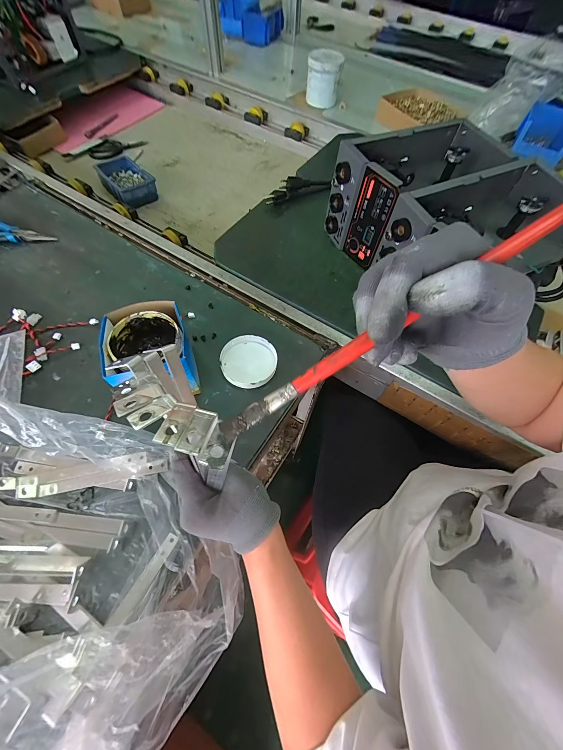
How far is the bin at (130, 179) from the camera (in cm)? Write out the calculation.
Edges: (107, 160), (149, 204)
Actual span ~ 15.3 cm
Span in the image = sqrt((149 - 107)**2 + (204 - 160)**2) = 61 px
Focal length ~ 290 px
Distance from the camera = focal length * actual span / span in the image = 290 * 15.3 / 61 = 72.7 cm
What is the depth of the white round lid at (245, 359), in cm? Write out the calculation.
Edges: (219, 362), (277, 362)
Actual span ~ 9.1 cm
Span in the image = 277 - 219 = 58 px
Distance from the camera = focal length * actual span / span in the image = 290 * 9.1 / 58 = 45.5 cm
